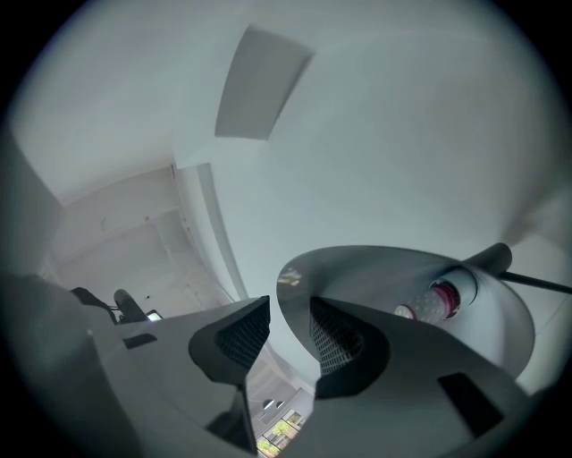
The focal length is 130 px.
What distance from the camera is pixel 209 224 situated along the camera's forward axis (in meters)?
0.676

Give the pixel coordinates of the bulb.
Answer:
(438, 300)

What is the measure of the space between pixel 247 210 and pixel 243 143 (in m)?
0.235

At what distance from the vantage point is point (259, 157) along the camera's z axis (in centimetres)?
33.2

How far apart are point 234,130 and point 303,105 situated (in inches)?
5.50

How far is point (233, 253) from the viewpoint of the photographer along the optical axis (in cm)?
76.0

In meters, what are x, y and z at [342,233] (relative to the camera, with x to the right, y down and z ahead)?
(0.105, 0.009, 0.260)

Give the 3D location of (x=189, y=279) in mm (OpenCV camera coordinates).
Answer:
(-1283, 631, 1413)

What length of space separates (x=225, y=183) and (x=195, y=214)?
57.7 cm

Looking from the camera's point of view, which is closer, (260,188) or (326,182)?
(326,182)

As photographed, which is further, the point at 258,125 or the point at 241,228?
the point at 241,228

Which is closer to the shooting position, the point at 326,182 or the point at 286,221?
the point at 326,182

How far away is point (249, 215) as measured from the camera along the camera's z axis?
469 mm

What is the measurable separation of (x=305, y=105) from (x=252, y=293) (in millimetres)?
953

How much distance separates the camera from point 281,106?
220 mm

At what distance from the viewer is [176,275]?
1.284 m

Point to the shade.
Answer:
[295,268]

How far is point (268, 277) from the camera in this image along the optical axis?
22.08 inches

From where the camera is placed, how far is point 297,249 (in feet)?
1.211
